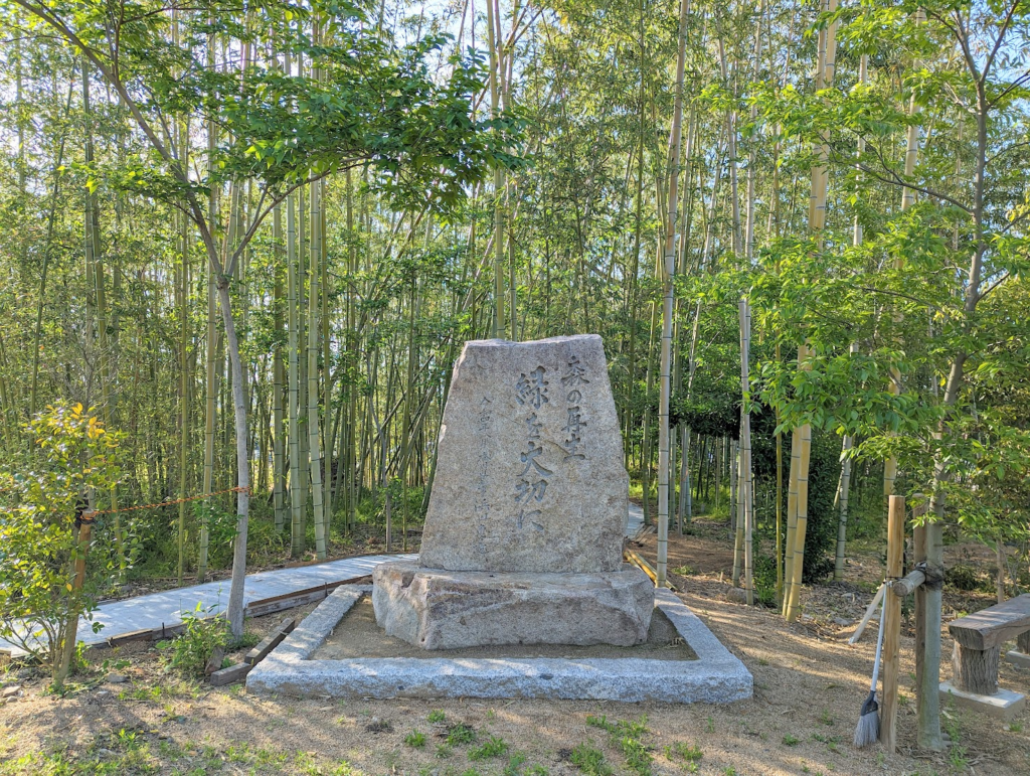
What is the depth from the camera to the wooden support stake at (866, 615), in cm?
393.6
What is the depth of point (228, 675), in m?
3.43
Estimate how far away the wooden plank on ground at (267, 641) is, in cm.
381.4
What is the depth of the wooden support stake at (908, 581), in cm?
278.4
